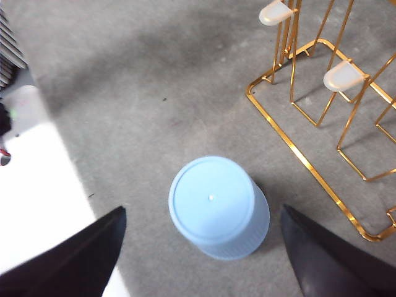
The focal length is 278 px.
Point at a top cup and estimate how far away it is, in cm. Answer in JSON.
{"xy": [218, 204], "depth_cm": 17.9}
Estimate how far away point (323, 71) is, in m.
0.359
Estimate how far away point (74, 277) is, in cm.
8.2
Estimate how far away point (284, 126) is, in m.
0.343
